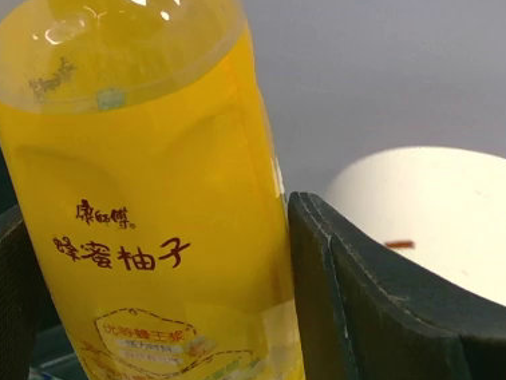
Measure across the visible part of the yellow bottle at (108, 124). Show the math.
Real span ≈ 4.8 cm
Edges: (2, 147), (259, 94)
Apparent span = √((259 - 2)² + (147 - 94)²) = 262 px
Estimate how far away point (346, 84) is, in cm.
56.1
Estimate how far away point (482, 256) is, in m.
0.42
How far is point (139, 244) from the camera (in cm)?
10.5
